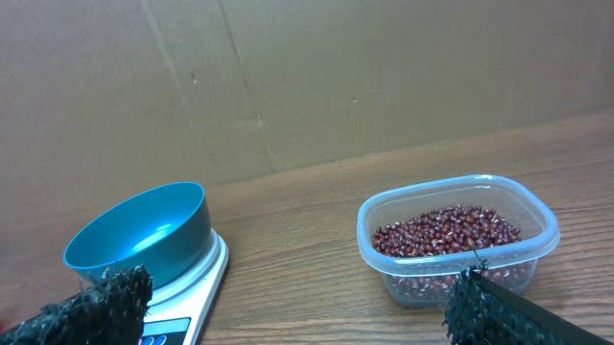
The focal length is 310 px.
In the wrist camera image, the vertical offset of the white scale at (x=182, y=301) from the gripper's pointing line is 21 centimetres down.
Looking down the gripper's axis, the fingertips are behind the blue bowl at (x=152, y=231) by 30 centimetres.
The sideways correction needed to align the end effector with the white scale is 14 centimetres left.
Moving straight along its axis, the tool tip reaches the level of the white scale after 18 centimetres.
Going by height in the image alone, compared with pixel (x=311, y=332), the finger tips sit higher.
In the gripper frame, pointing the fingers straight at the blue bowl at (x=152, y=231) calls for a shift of 22 centimetres left and 19 centimetres down.
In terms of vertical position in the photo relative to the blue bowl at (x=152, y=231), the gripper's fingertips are further down.
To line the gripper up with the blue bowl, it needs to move 22 centimetres left.
